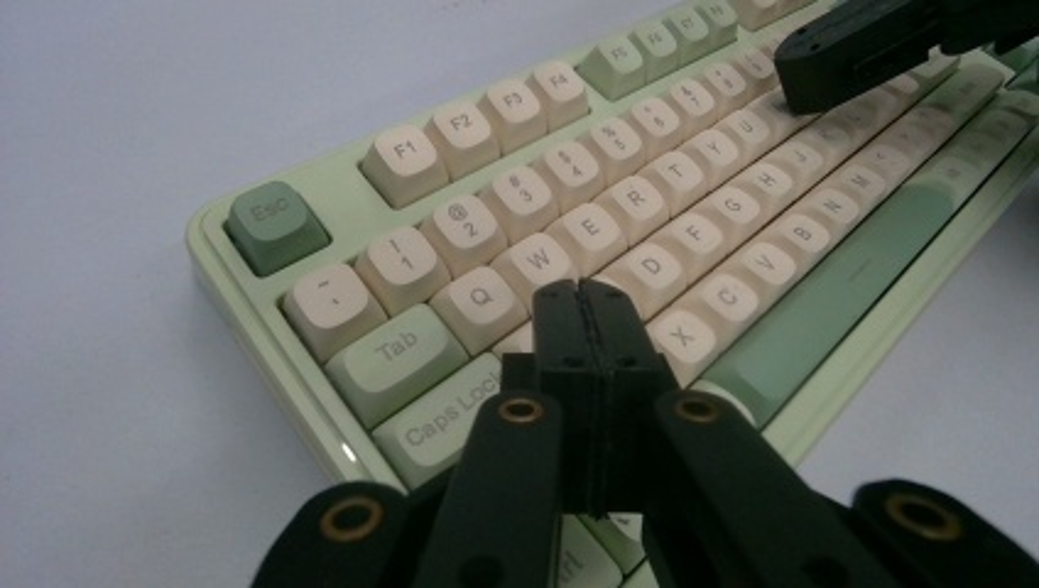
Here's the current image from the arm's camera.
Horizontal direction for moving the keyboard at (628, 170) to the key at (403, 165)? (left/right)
Left.
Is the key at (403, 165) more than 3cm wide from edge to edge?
No.
